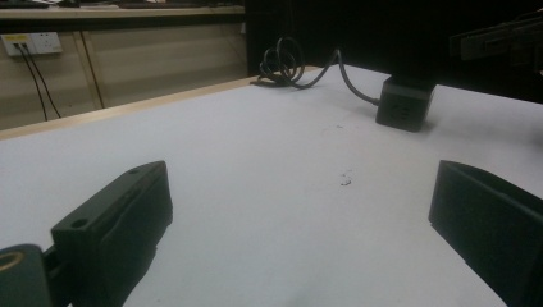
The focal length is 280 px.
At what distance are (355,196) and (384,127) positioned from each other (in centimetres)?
16.9

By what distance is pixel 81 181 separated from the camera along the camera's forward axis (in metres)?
0.25

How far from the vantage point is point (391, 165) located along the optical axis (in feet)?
0.96

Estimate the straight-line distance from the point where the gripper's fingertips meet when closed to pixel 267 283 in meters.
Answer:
0.09

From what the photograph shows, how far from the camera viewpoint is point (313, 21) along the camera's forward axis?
1126 mm

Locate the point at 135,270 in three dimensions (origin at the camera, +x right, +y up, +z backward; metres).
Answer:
(-0.034, -0.029, -0.069)

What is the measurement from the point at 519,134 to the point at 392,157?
20.7cm

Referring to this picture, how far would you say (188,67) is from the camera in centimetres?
154.4

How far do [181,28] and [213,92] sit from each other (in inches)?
44.05

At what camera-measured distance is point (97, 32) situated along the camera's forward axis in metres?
1.20

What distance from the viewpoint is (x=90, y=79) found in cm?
124.8

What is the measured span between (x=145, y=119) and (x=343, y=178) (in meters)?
0.27

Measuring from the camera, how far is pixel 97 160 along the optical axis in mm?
284

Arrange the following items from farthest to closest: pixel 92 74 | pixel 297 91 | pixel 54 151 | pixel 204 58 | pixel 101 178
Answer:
pixel 204 58
pixel 92 74
pixel 297 91
pixel 54 151
pixel 101 178

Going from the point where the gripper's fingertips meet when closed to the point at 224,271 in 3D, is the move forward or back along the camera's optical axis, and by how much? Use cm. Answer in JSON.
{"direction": "forward", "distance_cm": 6.4}

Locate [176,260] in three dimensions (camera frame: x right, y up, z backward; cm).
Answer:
(-6.3, -7.1, -18.4)

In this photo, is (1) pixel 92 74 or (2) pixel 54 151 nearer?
(2) pixel 54 151

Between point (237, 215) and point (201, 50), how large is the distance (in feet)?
5.00

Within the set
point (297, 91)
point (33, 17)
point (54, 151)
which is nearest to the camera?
point (54, 151)

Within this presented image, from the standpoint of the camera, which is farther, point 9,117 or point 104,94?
point 104,94

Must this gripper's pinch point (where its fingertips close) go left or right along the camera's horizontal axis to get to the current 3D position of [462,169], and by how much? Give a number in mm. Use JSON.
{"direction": "right", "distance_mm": 45}

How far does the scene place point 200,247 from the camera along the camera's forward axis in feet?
0.64

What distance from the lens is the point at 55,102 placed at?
1187 mm

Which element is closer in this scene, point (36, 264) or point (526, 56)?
point (36, 264)

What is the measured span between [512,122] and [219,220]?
1.468ft

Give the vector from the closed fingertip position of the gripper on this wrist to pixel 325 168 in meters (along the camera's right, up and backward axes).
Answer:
(0.046, -0.007, -0.173)

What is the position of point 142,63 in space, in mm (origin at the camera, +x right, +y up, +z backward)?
(-641, 450, -1375)
